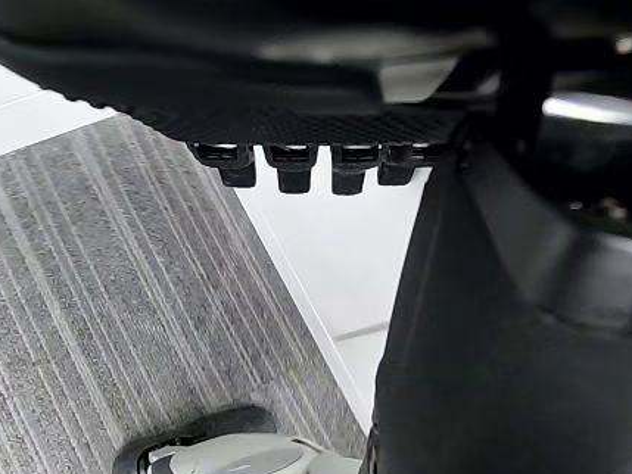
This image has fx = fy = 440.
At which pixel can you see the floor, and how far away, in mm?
x=5, y=368, 535mm

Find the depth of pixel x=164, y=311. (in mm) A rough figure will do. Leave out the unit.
579

